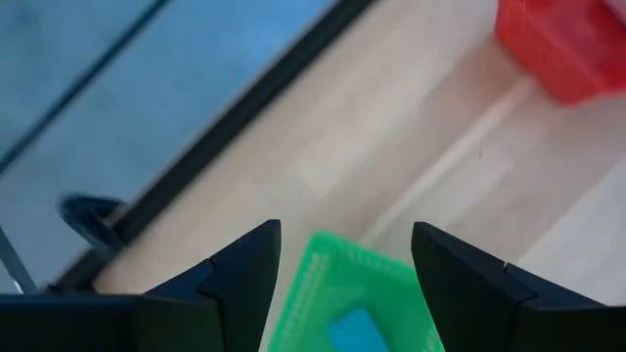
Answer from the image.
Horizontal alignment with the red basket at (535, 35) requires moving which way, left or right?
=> Right
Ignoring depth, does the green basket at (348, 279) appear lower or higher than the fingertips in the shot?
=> Lower
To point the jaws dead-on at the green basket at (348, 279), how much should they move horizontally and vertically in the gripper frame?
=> 1.6 centimeters to the right; 10.9 centimeters down
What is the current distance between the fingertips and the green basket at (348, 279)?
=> Approx. 16.2 centimeters
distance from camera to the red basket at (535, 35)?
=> Approx. 22.3 centimeters
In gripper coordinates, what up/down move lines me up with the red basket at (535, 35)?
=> 7.5 centimeters up
